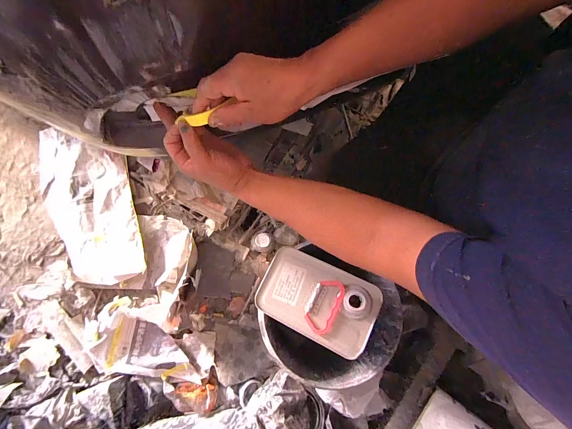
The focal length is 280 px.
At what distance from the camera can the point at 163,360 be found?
684 millimetres

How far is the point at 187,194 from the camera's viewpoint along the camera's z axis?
0.79 metres

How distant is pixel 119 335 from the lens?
0.69m

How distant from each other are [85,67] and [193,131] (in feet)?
0.98

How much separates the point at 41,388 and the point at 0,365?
0.424 feet

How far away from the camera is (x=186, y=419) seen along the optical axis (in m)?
0.62

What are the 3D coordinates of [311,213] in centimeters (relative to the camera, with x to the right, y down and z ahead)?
(3.5, -0.1, 38.9)

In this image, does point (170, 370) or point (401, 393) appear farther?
point (170, 370)

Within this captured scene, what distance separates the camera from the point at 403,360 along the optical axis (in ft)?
2.04

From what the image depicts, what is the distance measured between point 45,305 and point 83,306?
10.4cm

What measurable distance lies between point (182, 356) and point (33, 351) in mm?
378

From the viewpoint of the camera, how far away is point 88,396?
61.1cm

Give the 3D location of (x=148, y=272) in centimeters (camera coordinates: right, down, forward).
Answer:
(-37.4, 15.7, 75.1)

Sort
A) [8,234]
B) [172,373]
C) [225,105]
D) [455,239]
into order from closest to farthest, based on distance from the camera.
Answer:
[455,239], [225,105], [172,373], [8,234]

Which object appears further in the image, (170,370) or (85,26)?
(170,370)

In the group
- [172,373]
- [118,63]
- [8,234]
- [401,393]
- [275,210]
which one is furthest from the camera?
[8,234]

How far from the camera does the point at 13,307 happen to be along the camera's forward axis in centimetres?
73.7

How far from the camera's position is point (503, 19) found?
284 mm

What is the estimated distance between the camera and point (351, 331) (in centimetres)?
40.2

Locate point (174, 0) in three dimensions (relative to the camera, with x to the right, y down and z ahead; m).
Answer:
(-0.198, -0.381, 0.491)

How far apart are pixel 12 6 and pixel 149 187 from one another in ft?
1.49

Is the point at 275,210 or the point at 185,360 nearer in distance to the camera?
the point at 275,210

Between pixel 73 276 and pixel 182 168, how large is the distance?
562 millimetres
